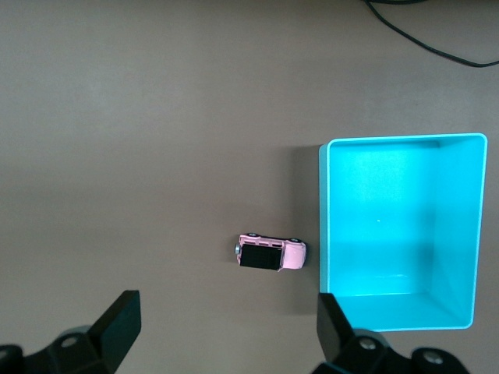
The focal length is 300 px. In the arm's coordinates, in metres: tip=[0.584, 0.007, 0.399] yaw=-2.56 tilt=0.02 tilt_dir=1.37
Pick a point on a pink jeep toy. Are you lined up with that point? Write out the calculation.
Pink jeep toy: pixel (257, 251)
Where the gripper would land: (247, 191)
Gap right in the image ≈ 0.018 m
Gap up in the image ≈ -0.099 m
Image right, in the arm's axes = (cos(yaw), sin(yaw)) = (cos(-2.56), sin(-2.56)) = (-0.836, -0.549)
Image up, in the arm's axes = (-sin(yaw), cos(yaw)) = (0.549, -0.836)
Move = gap right × image right + gap up × image up = 0.018 × (-0.836, -0.549) + (-0.099) × (0.549, -0.836) = (-0.069, 0.073) m
Goal = tip + move = (0.584, 0.007) + (-0.069, 0.073) = (0.515, 0.080) m
Distance to move = √((-0.069)² + 0.073²) = 0.100 m
Lined up (within 0.02 m)? 0.100 ≥ 0.02, so no
